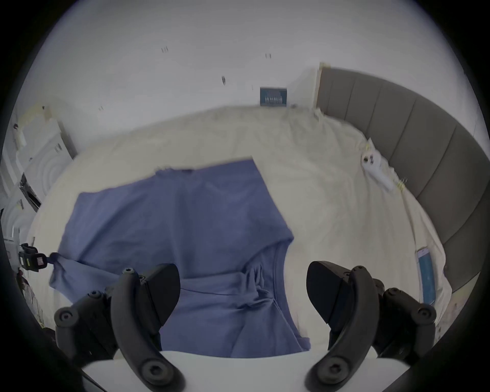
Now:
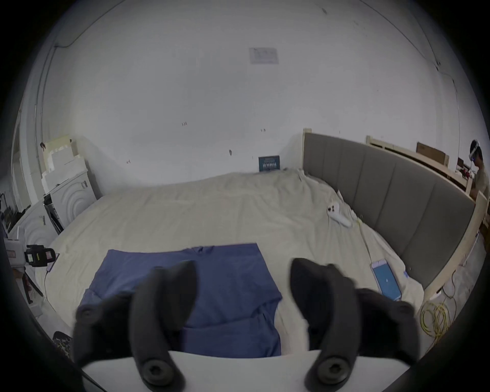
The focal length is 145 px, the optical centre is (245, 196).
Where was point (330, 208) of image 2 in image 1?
[367, 159]
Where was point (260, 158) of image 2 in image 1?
[262, 90]
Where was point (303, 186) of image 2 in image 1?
[322, 125]
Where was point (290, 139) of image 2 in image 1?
[302, 73]
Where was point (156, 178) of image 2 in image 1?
[132, 119]
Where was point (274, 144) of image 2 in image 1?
[280, 75]
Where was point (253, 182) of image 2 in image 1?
[252, 114]
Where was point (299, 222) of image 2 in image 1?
[328, 170]
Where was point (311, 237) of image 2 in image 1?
[349, 199]
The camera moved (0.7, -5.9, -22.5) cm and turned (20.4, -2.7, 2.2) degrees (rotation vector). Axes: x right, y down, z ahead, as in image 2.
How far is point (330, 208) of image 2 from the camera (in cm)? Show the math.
In image 1: (367, 159)
Lens distortion: too large to triangulate
Estimated depth ≈ 54.0 cm
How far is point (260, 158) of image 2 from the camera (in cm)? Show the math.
In image 1: (262, 90)
Lens distortion: too large to triangulate
Estimated depth ≈ 115.5 cm
